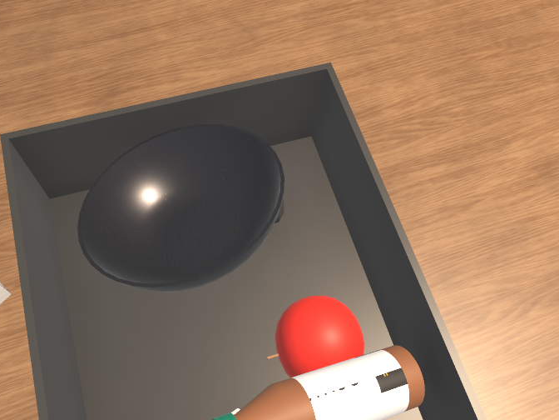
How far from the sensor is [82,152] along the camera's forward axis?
0.52 metres

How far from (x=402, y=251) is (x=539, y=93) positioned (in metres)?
0.35

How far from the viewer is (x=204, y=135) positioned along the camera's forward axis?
50.3 cm

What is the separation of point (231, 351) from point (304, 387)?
0.443 feet

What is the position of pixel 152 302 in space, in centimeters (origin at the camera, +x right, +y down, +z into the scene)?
(-12.2, 8.9, 54.0)

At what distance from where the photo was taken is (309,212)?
592mm

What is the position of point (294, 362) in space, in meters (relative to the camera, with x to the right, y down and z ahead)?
(0.012, 0.125, 0.464)

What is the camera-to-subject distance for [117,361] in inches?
20.27

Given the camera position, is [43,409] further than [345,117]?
No

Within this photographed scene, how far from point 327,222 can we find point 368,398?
21.5 centimetres

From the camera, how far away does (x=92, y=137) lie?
1.662ft

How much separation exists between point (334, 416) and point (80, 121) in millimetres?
318

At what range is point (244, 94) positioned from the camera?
1.709ft

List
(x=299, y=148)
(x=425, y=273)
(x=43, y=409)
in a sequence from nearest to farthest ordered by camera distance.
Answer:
(x=43, y=409) < (x=425, y=273) < (x=299, y=148)

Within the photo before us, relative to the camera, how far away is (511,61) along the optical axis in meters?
0.70

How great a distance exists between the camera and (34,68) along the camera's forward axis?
64.6cm
